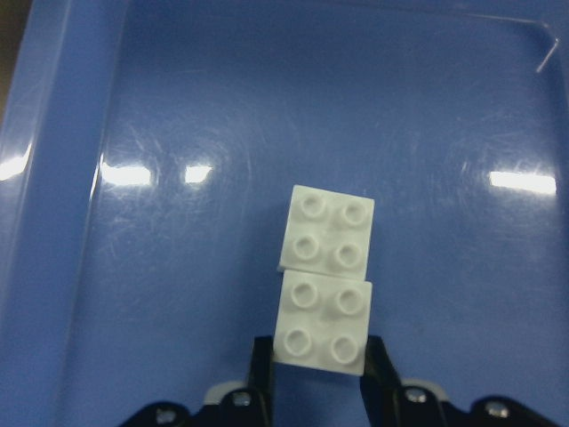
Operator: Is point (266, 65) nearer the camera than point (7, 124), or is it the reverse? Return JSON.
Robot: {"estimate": "point (7, 124)"}
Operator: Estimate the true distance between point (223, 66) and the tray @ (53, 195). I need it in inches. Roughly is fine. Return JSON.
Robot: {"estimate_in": 4}
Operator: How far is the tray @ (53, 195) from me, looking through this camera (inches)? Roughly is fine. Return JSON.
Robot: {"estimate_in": 6}
